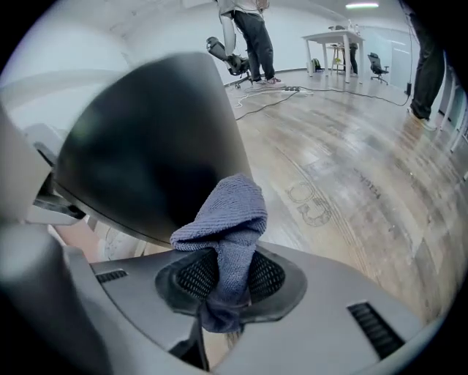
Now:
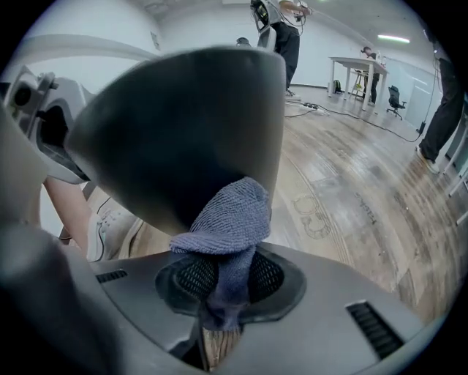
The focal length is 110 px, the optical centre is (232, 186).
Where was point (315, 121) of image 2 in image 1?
[299, 103]
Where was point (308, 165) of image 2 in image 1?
[297, 150]
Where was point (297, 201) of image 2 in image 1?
[292, 190]
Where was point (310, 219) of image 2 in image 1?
[307, 206]
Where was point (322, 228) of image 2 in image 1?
[321, 214]
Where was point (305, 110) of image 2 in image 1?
[287, 94]
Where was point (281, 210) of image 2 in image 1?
[275, 202]
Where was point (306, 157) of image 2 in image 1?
[295, 141]
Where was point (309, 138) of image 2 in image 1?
[295, 122]
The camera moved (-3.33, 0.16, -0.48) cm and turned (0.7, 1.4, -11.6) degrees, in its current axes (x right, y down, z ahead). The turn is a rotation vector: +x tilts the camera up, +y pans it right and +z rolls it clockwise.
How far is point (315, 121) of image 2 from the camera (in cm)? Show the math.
Match in image 1: (299, 103)
Lens distortion: too large to triangulate
Estimated depth ≈ 54.1 cm
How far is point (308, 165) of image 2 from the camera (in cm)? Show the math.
Match in image 1: (297, 150)
Lens distortion: too large to triangulate
Estimated depth ≈ 31.5 cm
